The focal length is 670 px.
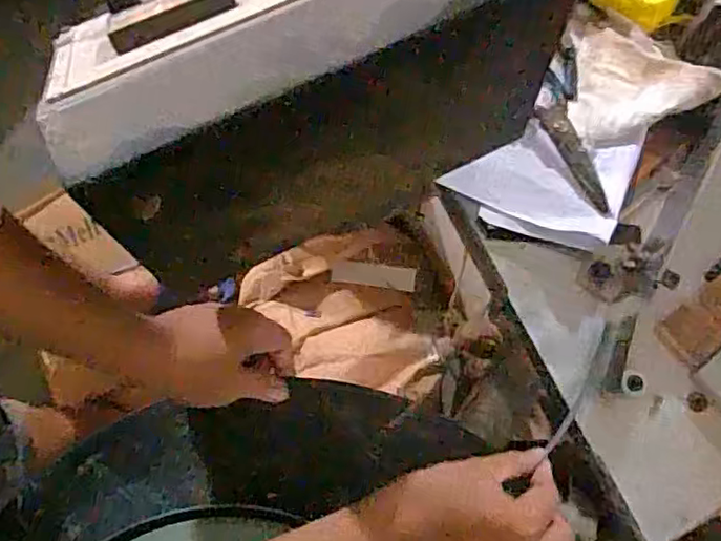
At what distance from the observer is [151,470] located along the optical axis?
576 mm

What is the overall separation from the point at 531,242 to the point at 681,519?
0.266 meters

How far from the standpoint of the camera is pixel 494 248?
0.609 metres

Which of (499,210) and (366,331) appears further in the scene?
(366,331)

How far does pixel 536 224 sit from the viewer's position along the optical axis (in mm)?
603

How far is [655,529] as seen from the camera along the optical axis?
1.765 feet

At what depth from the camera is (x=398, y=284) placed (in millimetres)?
1202

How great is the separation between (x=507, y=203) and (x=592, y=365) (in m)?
0.166

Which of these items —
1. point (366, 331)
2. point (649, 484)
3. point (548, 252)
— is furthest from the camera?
point (366, 331)

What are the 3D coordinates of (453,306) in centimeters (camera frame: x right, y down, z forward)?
(16.1, 6.1, 113.9)

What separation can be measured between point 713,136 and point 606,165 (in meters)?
0.093

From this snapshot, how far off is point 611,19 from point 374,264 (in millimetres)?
646

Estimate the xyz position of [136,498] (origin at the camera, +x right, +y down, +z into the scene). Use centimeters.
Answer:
(-18.7, 19.2, 56.5)

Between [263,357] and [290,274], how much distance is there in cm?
64.2

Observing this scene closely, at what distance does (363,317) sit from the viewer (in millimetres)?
1205

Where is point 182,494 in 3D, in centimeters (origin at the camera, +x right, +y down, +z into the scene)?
(-15.1, 19.1, 57.2)

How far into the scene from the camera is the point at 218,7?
37.8 cm

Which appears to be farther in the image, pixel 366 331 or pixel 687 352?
pixel 366 331

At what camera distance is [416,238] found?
116.4 cm

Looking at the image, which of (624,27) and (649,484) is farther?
(624,27)

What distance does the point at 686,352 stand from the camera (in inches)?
22.64

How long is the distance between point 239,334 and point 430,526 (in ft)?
0.681

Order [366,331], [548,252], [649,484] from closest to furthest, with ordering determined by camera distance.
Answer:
[649,484], [548,252], [366,331]
